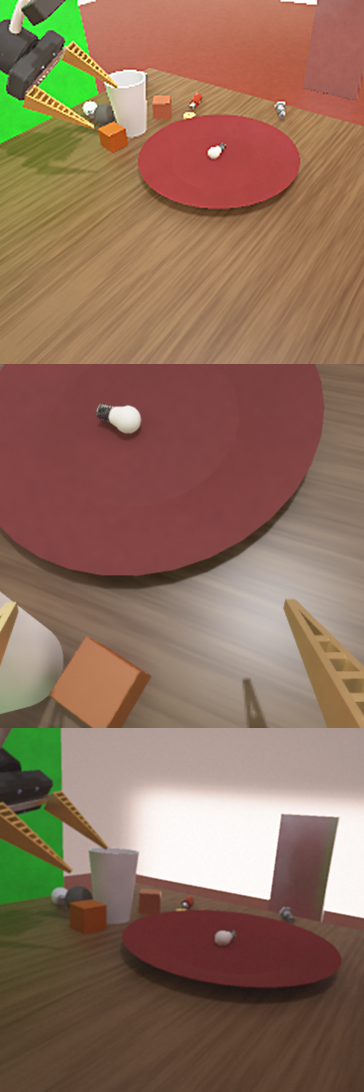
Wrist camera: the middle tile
### How much more distant from the viewpoint is the plate at (151, 476) than the cube at (99, 686)? Answer in m.
roughly 0.081 m

### In this picture, how far from the camera is the bulb at (120, 416)? Answer in m.
roughly 0.282 m

### closer one? the spot at pixel (109, 443) / the spot at pixel (246, 650)
the spot at pixel (246, 650)

### Could you estimate how far the spot at pixel (54, 467) is from the camera? Answer in m.
roughly 0.294 m

### Give me the depth of the spot at pixel (264, 643). Answer in m.
roughly 0.236 m

### How far off is the bulb at (120, 416) from the spot at pixel (233, 726)? Answer in m.
roughly 0.216 m

### Order the spot at pixel (307, 584) and the spot at pixel (97, 671) by distance to the camera: which is closest?
the spot at pixel (97, 671)

### In this picture, how far from the camera is the spot at pixel (233, 726)? Answer in m.
roughly 0.221 m

